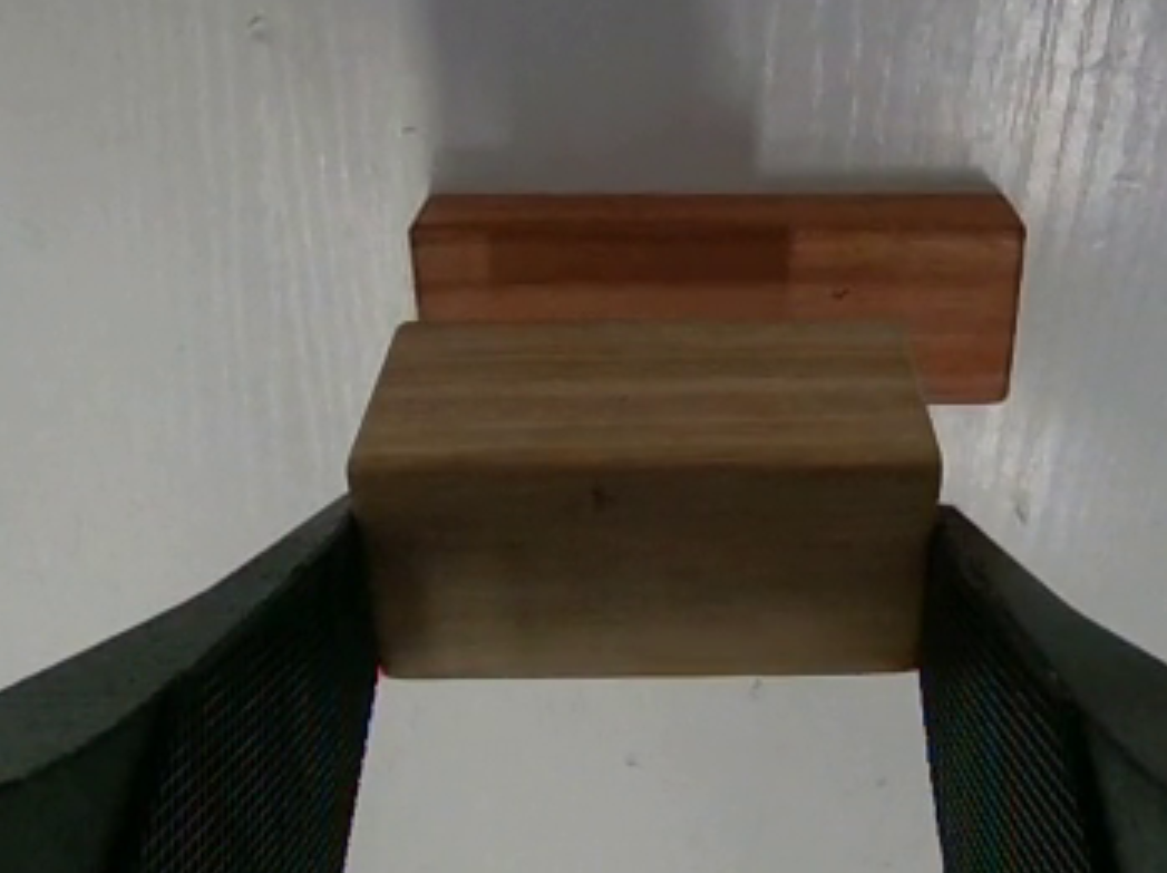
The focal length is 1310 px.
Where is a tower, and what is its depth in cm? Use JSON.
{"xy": [713, 285], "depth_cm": 19.2}
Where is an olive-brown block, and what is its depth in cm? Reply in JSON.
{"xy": [643, 500], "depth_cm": 13.0}
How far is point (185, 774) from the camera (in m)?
0.091
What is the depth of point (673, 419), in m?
0.133
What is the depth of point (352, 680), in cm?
13.1
